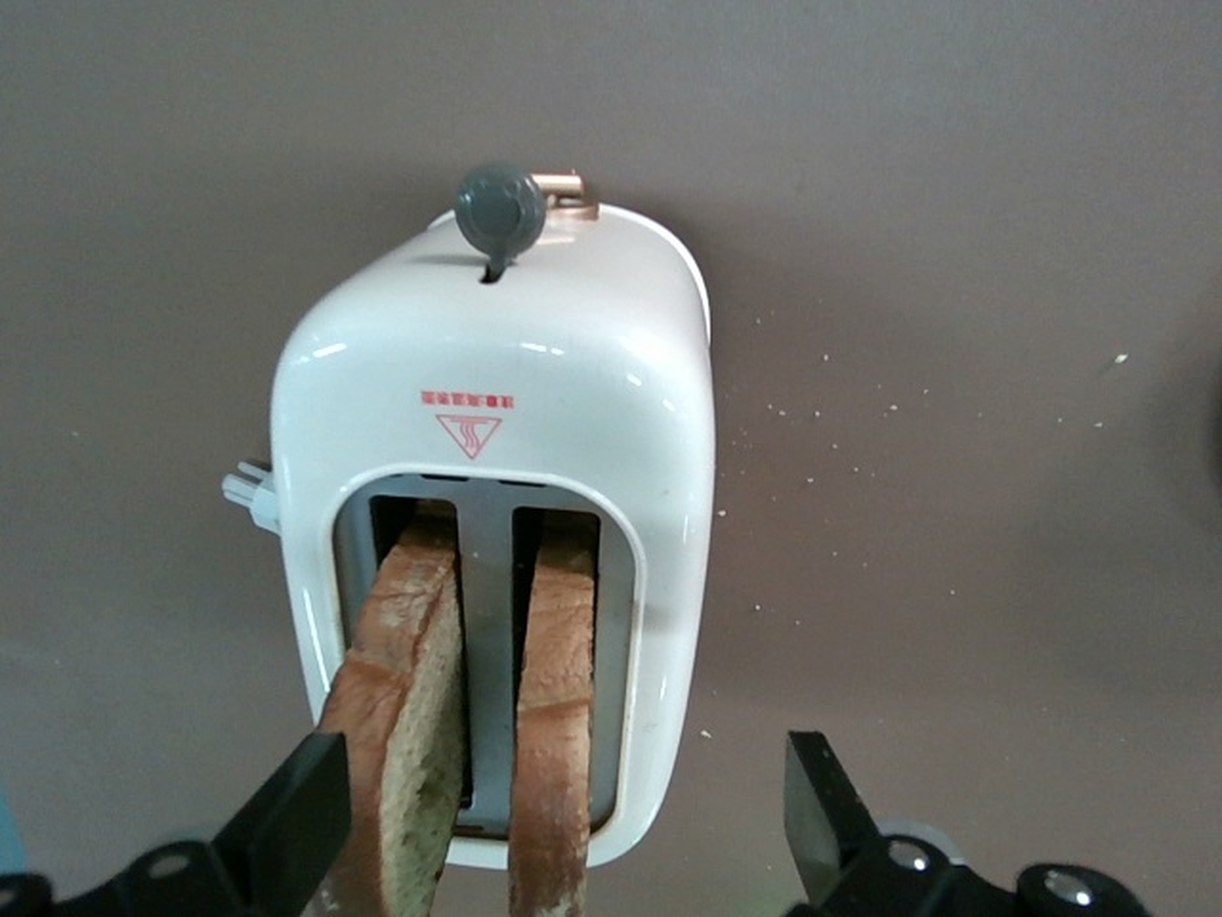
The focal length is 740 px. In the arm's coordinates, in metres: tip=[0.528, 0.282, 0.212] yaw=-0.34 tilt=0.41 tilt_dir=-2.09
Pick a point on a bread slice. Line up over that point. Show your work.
Bread slice: pixel (548, 803)
Where the gripper would land: (586, 648)
Offset right in the picture ~ -0.006 m
Offset up in the picture ~ -0.015 m
Picture right, in the arm's axes = (cos(yaw), sin(yaw)) = (cos(-0.34), sin(-0.34)) = (0.943, -0.333)
Picture up, in the arm's axes = (-sin(yaw), cos(yaw)) = (0.333, 0.943)
Move = offset right * picture right + offset up * picture up = -0.006 * (0.943, -0.333) + (-0.015) * (0.333, 0.943) = (-0.011, -0.012) m
Target = tip + move = (0.528, 0.282) + (-0.011, -0.012) = (0.517, 0.270) m
Distance to move = sqrt((-0.011)**2 + (-0.012)**2) = 0.016 m
Lined up to begin with (within 0.02 m)? 0.016 < 0.02, so yes
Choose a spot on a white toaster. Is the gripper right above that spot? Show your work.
White toaster: pixel (548, 386)
Where the gripper would land: (586, 648)
Offset right in the picture ~ -0.010 m
Offset up in the picture ~ 0.062 m
Picture right, in the arm's axes = (cos(yaw), sin(yaw)) = (cos(-0.34), sin(-0.34)) = (0.943, -0.333)
Picture up, in the arm's axes = (-sin(yaw), cos(yaw)) = (0.333, 0.943)
Move = offset right * picture right + offset up * picture up = -0.010 * (0.943, -0.333) + 0.062 * (0.333, 0.943) = (0.011, 0.062) m
Target = tip + move = (0.528, 0.282) + (0.011, 0.062) = (0.539, 0.344) m
Distance to move = sqrt(0.011**2 + 0.062**2) = 0.063 m
Lined up (within 0.02 m)? 0.063 >= 0.02, so no
